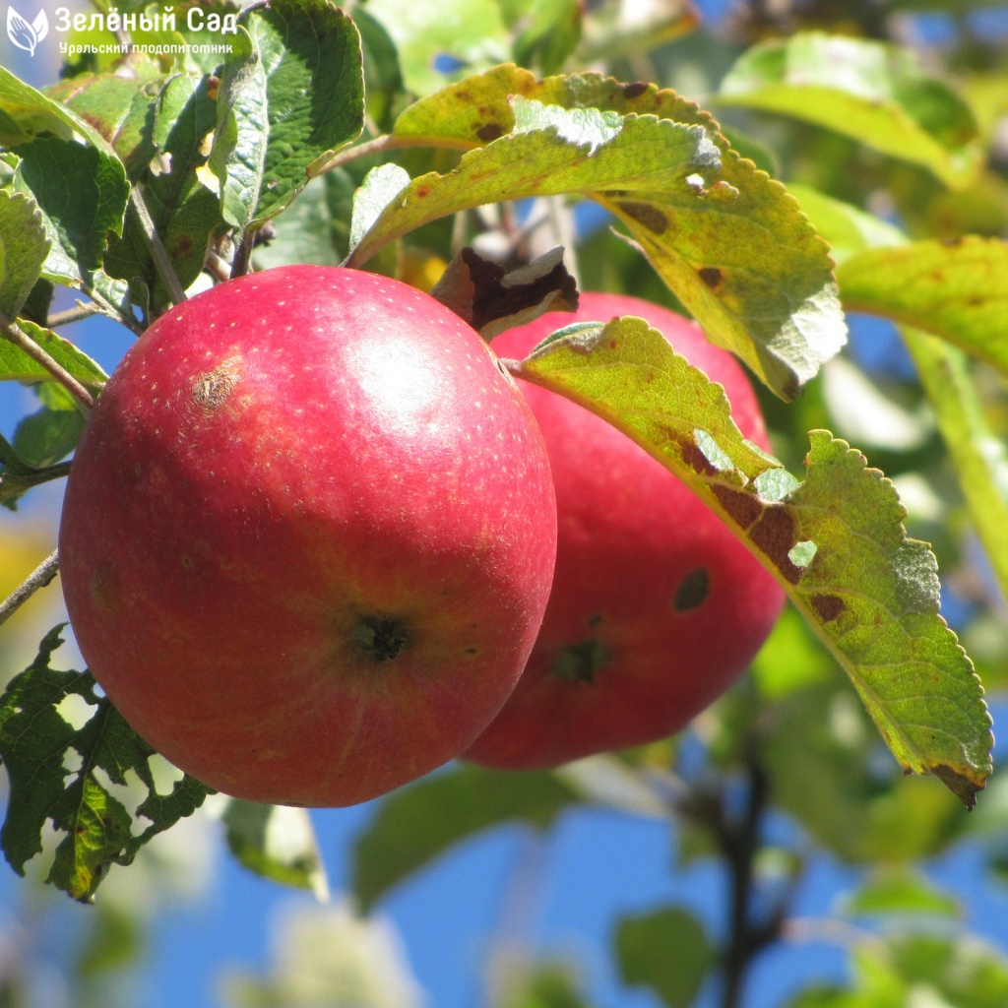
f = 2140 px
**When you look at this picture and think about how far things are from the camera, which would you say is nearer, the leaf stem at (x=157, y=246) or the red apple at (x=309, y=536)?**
the red apple

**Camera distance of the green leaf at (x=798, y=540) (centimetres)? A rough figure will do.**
Roughly 30 centimetres from the viewpoint.

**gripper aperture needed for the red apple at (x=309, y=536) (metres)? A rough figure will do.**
Approximately 0.07 metres.

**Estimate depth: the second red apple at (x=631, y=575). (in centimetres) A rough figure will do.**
Looks like 34 centimetres.

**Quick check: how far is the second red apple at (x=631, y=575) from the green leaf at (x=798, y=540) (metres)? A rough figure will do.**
My estimate is 0.05 metres.

